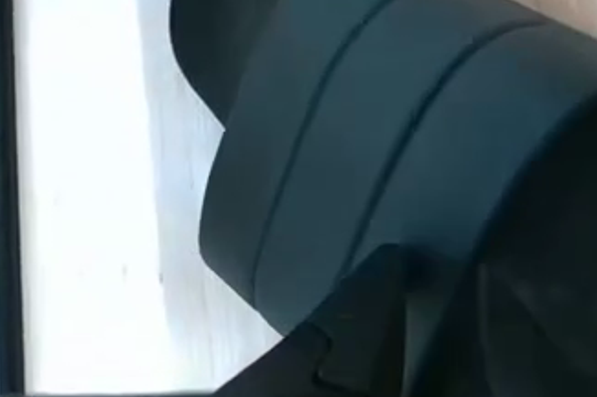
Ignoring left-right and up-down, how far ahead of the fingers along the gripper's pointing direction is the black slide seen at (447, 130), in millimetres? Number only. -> 15
